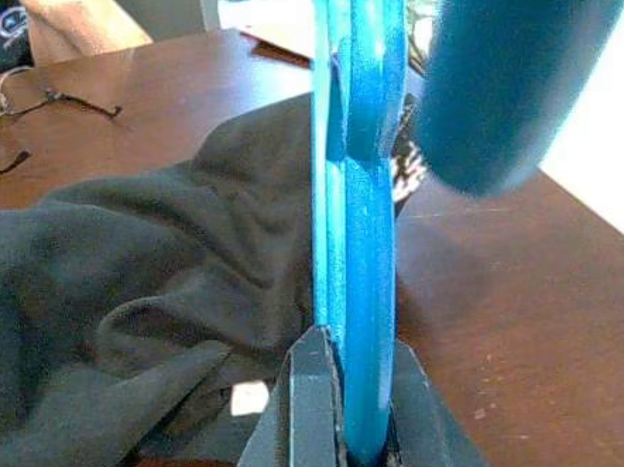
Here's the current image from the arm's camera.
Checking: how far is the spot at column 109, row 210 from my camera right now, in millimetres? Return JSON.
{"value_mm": 310}

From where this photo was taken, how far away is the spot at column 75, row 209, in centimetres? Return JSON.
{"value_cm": 26.8}

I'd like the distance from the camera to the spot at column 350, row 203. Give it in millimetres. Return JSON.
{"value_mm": 67}

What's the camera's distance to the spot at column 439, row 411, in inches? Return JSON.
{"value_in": 3.1}

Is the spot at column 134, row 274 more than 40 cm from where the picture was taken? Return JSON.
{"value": false}

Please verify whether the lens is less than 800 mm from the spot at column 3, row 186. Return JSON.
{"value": true}

